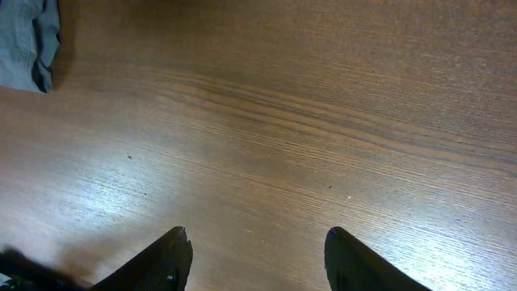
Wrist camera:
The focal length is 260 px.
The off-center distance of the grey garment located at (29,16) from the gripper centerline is 27.9 centimetres left.
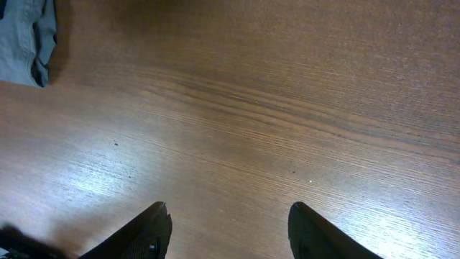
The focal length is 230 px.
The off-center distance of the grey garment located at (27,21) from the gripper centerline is 28.0 centimetres left.
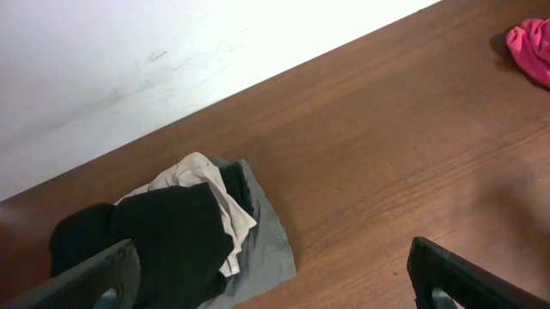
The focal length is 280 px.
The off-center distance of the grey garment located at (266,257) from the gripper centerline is 1.4 centimetres left.
